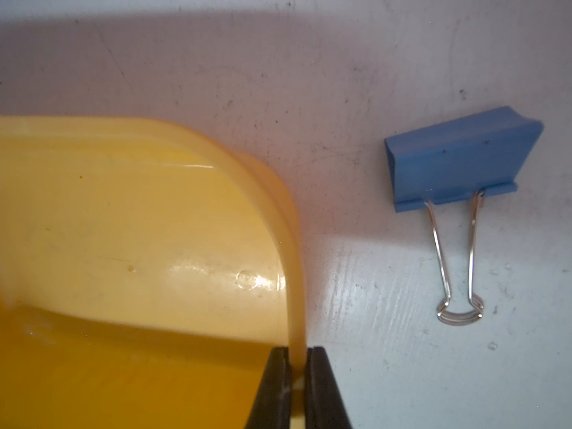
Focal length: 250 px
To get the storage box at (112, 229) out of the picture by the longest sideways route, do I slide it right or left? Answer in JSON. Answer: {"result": "right"}
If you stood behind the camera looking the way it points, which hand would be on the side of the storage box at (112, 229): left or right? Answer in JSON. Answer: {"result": "left"}
